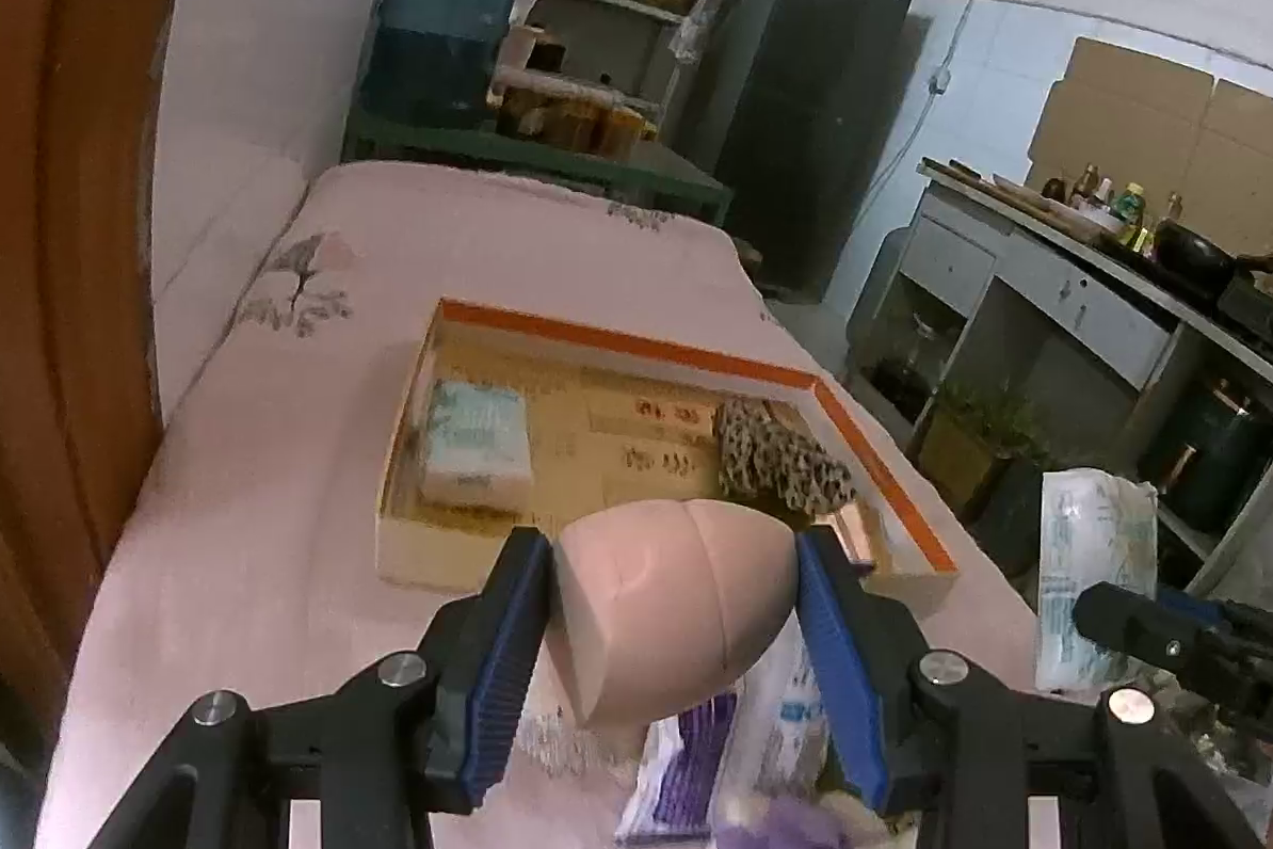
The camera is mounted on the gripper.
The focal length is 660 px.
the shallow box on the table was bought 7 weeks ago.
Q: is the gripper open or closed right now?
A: it's partly open, closed around a pinkish object.
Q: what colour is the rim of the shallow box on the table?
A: orange
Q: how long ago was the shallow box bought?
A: 7 weeks ago
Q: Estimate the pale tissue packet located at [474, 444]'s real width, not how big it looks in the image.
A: 0.055m
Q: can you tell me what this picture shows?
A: a gripper holds a smooth pinkish object over a table with a pink cloth, with a shallow box and some packets on it and a kitchen counter in the background.
